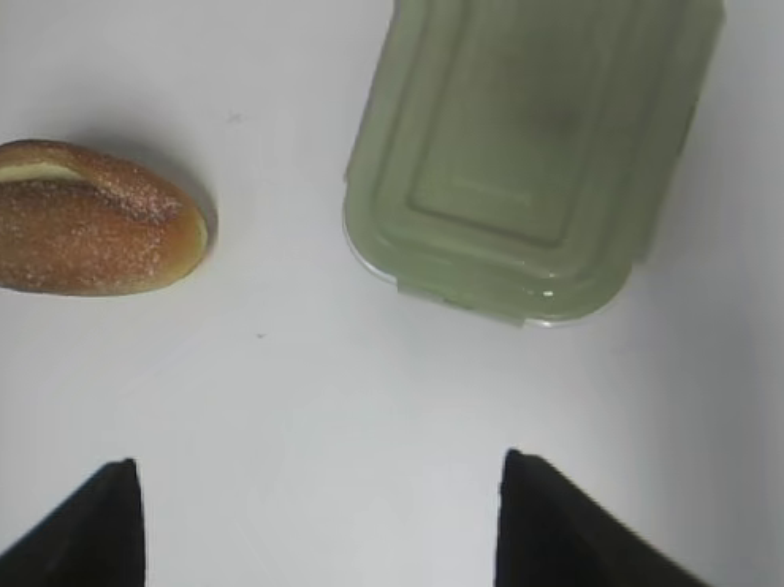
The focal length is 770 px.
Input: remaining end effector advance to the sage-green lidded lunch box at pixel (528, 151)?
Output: approx. 16.2 centimeters
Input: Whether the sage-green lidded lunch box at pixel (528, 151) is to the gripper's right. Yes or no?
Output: yes
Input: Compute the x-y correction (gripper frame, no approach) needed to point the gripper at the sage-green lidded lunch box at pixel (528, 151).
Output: 7.3 centimeters to the right; 2.6 centimeters up
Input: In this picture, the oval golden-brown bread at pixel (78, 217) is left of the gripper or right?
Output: left
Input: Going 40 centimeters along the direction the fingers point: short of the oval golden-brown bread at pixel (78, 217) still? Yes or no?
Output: no
